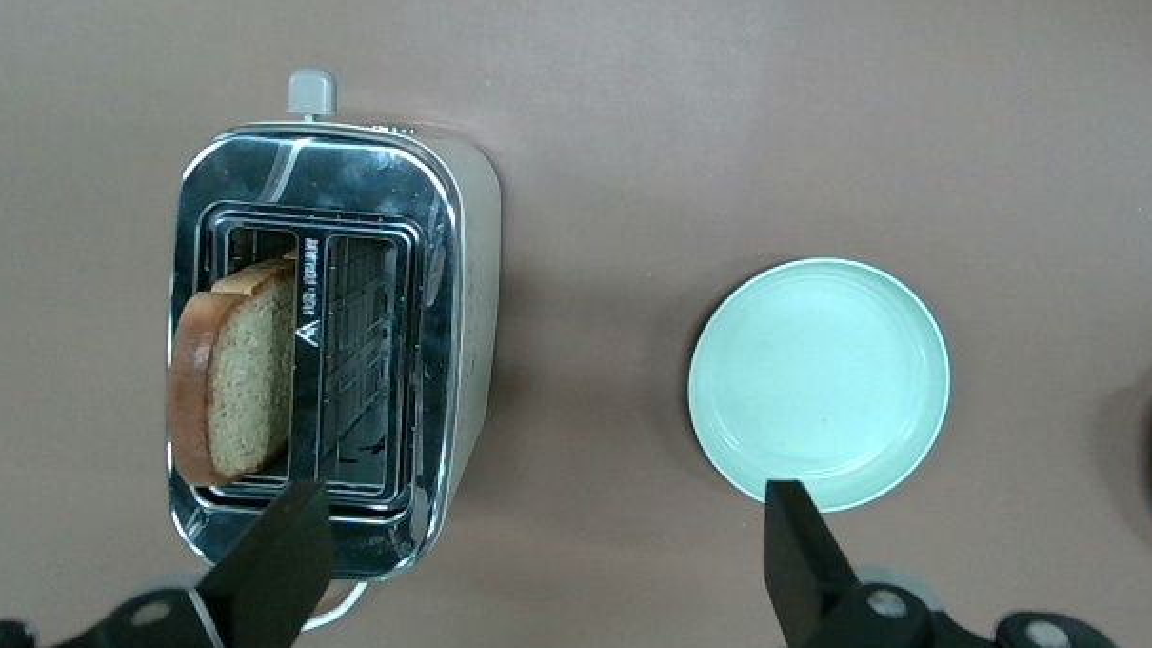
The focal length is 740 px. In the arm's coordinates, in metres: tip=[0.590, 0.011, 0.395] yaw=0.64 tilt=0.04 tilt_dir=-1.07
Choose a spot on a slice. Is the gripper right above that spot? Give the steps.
Slice: at (233, 349)
Going straight down, the gripper lands at: (586, 232)
Offset right in the picture ≈ -0.168 m
Offset up in the picture ≈ -0.023 m
Picture right, in the arm's axes = (cos(yaw), sin(yaw)) = (cos(0.64), sin(0.64)) = (0.802, 0.597)
Picture up, in the arm's axes = (-sin(yaw), cos(yaw)) = (-0.597, 0.802)
Move = offset right × picture right + offset up × picture up = -0.168 × (0.802, 0.597) + (-0.023) × (-0.597, 0.802) = (-0.121, -0.119) m
Target = tip + move = (0.590, 0.011) + (-0.121, -0.119) = (0.469, -0.108) m
Distance to move = √((-0.121)² + (-0.119)²) = 0.170 m
Lined up (within 0.02 m)? 0.170 ≥ 0.02, so no
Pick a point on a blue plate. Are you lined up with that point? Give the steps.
Blue plate: at (821, 364)
Going straight down, the gripper lands at: (586, 232)
Offset right in the picture ≈ 0.180 m
Offset up in the picture ≈ -0.107 m
Picture right, in the arm's axes = (cos(yaw), sin(yaw)) = (cos(0.64), sin(0.64)) = (0.802, 0.597)
Picture up, in the arm's axes = (-sin(yaw), cos(yaw)) = (-0.597, 0.802)
Move = offset right × picture right + offset up × picture up = 0.180 × (0.802, 0.597) + (-0.107) × (-0.597, 0.802) = (0.208, 0.022) m
Target = tip + move = (0.590, 0.011) + (0.208, 0.022) = (0.798, 0.033) m
Distance to move = √(0.208² + 0.022²) = 0.209 m
Lined up (within 0.02 m)? 0.209 ≥ 0.02, so no
